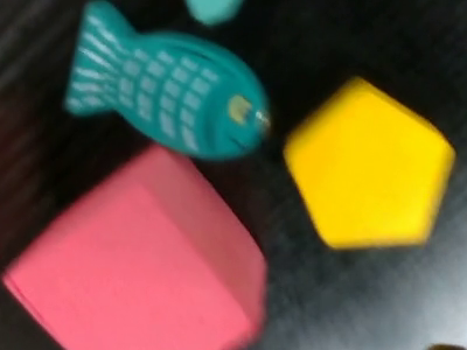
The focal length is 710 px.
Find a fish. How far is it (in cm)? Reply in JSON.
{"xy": [179, 86], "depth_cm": 14.7}
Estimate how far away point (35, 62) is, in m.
0.157
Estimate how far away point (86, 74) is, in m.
0.149
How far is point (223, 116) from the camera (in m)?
0.150
